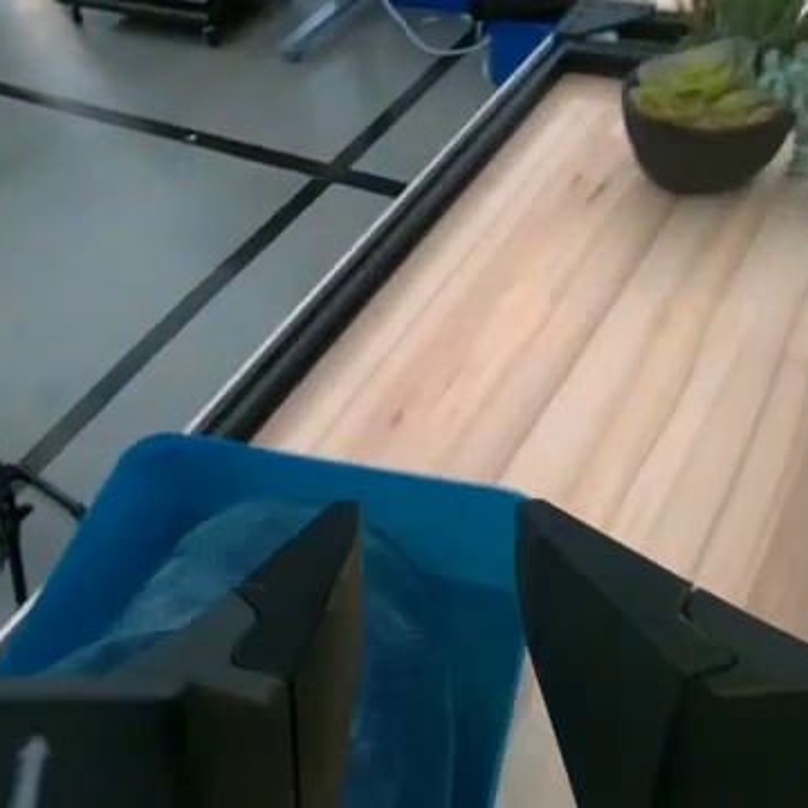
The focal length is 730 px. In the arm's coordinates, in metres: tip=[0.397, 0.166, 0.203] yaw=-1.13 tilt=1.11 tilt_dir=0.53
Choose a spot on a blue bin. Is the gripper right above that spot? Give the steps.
Blue bin: at (169, 506)
Going straight down, the gripper lands: below the image
Offset right in the image: about -0.138 m
Offset up in the image: about 0.140 m
Image right, in the arm's axes = (cos(yaw), sin(yaw)) = (cos(-1.13), sin(-1.13)) = (0.427, -0.904)
Image up, in the arm's axes = (-sin(yaw), cos(yaw)) = (0.904, 0.427)
Move = offset right * image right + offset up * image up = -0.138 * (0.427, -0.904) + 0.140 * (0.904, 0.427) = (0.068, 0.185) m
New position = tip + move = (0.397, 0.166) + (0.068, 0.185) = (0.465, 0.351) m
Length of the move = sqrt(0.068^2 + 0.185^2) = 0.197 m
Lined up (within 0.02 m)? 0.197 >= 0.02, so no
